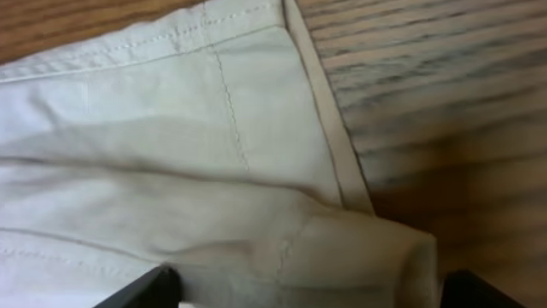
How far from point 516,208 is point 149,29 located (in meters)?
0.13

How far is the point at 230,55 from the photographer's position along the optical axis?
0.12 meters

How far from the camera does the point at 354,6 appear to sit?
0.12 meters

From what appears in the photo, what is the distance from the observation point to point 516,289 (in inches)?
4.16

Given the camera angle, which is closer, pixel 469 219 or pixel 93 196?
pixel 469 219

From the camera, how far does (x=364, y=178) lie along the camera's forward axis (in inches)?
4.64

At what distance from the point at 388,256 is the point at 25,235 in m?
0.13

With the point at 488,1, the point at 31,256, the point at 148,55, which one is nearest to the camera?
the point at 488,1

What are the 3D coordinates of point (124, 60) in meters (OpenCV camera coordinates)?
(-0.048, -0.031, 0.132)

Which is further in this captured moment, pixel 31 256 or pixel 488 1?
pixel 31 256

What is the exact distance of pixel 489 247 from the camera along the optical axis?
107 mm

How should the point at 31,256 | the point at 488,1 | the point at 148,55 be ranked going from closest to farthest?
the point at 488,1
the point at 148,55
the point at 31,256

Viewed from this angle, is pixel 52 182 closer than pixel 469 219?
No

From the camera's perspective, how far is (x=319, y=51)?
11.9 cm

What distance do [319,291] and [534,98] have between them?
0.08 m

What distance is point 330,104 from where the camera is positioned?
0.12 metres

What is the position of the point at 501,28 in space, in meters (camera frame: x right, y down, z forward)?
(0.064, -0.035, 0.103)

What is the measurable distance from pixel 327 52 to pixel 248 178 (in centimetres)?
4.6

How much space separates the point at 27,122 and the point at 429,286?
0.14m

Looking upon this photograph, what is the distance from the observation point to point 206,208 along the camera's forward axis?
0.13m

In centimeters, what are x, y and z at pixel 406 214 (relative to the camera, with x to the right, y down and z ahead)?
(4.0, 1.8, 11.4)

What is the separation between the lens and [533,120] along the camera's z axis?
4.02 inches

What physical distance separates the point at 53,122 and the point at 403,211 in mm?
120
